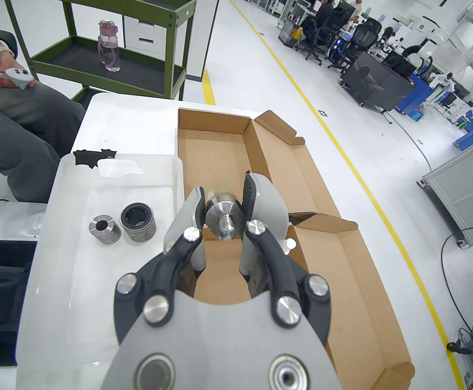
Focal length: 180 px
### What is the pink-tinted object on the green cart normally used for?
Holding drinks

### Tell me the actual length of the thing seen at (x=119, y=167). In centimeters, please. Answer in a sentence.
It's about 7.5 centimeters long.

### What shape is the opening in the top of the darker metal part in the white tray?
Round

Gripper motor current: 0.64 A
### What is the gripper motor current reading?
0.64 A

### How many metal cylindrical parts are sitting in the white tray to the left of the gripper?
Two

### Can you tell how far the thing seen at (x=119, y=167) is from the camera? In centimeters, please. Answer in a sentence.
It's about 33.7 centimeters away.

